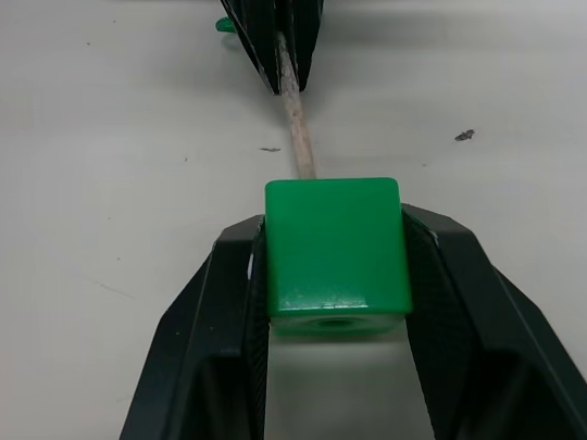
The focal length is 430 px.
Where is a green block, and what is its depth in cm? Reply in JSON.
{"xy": [336, 246], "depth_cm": 8.2}
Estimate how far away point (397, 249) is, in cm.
8.2
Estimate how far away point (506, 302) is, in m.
0.06
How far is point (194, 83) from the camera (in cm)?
13.0
